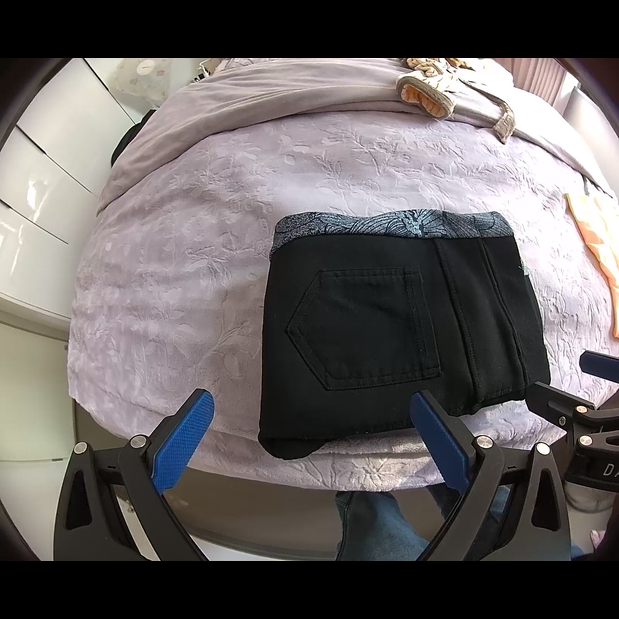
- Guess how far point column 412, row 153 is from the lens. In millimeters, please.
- ~239 mm
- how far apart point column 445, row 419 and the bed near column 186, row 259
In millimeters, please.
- ~290 mm
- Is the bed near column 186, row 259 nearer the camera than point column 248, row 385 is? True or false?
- False
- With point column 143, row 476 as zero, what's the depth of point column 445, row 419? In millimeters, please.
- ~31 mm
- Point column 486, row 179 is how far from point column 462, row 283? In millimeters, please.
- ~224 mm
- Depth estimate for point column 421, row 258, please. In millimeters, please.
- ~164 mm
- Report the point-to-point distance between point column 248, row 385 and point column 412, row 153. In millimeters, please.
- ~339 mm
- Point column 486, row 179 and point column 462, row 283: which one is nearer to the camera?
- Point column 462, row 283
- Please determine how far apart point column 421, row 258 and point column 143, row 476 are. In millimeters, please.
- ~201 mm
